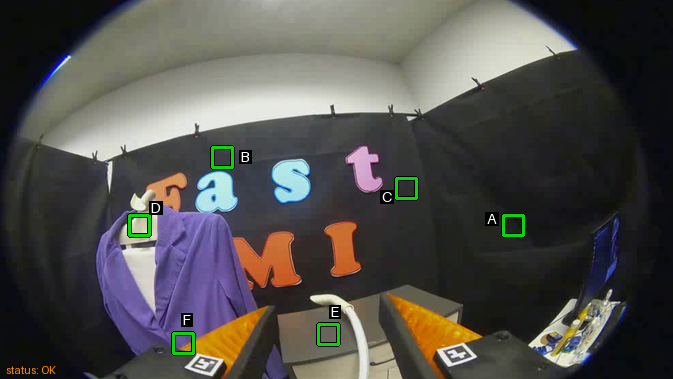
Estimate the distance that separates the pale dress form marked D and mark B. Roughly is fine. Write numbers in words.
Eighty-two centimetres.
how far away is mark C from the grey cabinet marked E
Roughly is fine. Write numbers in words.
One hundred nine centimetres.
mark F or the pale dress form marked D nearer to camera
Mark F.
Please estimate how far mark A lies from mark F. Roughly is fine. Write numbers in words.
One hundred forty-nine centimetres.
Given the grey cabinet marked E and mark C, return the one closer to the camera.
The grey cabinet marked E.
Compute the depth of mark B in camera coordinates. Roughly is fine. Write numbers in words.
One hundred fourteen centimetres.
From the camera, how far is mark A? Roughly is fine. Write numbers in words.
Ninety-two centimetres.
